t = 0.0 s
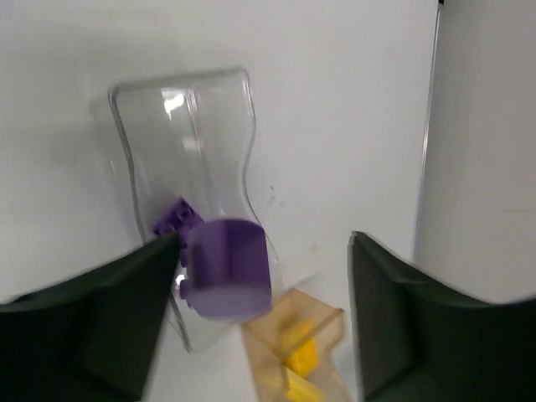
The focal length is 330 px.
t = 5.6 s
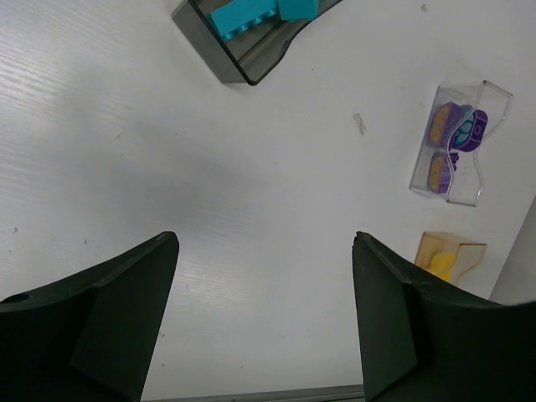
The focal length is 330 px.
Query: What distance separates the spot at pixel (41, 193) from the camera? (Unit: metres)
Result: 0.264
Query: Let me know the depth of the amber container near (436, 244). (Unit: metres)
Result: 0.563
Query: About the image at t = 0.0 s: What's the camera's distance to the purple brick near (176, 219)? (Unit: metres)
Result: 0.227
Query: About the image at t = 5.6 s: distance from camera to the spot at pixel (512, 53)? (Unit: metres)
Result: 0.527
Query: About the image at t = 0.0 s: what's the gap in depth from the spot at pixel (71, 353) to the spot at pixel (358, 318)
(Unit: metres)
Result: 0.054
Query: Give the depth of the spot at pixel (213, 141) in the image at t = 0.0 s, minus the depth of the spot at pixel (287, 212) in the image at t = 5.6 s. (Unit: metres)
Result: -0.135
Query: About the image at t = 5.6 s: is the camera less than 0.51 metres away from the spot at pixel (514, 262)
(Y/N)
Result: N
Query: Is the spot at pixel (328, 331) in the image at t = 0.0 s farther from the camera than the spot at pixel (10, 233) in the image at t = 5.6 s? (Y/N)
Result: Y
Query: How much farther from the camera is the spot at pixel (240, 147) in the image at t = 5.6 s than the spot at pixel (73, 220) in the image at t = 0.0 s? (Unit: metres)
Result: 0.137
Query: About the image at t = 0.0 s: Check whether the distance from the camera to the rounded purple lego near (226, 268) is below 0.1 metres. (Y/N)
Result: N
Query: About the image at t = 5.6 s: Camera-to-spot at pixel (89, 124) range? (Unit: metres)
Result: 0.268
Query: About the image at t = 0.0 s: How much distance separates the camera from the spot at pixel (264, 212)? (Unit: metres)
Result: 0.302
